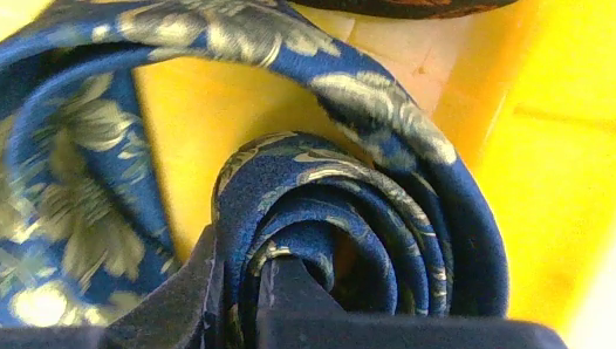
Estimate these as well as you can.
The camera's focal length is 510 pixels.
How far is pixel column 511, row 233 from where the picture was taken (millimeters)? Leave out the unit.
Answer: 154
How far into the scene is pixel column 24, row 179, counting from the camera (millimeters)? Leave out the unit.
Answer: 123
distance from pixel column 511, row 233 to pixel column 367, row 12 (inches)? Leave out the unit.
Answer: 3.1
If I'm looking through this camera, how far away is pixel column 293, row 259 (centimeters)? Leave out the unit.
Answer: 11.5
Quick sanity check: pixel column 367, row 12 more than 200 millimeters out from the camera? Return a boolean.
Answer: False
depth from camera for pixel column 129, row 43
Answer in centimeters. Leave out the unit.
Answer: 10.0
